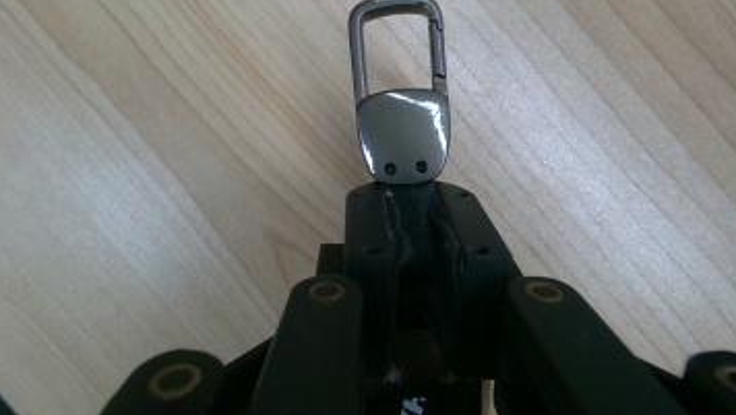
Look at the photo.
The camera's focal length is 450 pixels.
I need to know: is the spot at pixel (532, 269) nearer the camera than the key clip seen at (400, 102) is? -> no
